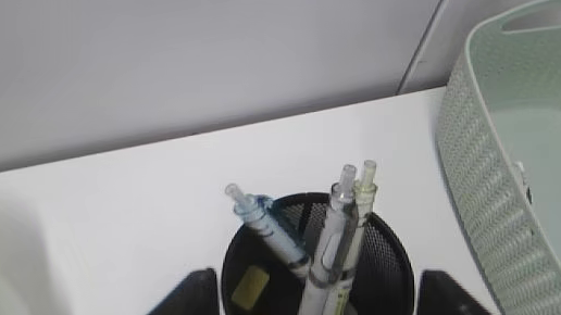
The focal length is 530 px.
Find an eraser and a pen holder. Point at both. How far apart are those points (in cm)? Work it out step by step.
Eraser: at (251, 287), depth ≈ 26.0 cm
Pen holder: at (382, 298), depth ≈ 26.1 cm
Difference in the image plane ≈ 6.4 cm
Depth difference = 26.1 − 26.0 = 0.1 cm
Distance = √(difference in the image plane² + depth difference²) = √(6.4² + 0.1²) = 6.4 cm
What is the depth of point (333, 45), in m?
0.33
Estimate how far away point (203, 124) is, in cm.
36.9
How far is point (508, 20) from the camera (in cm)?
32.4
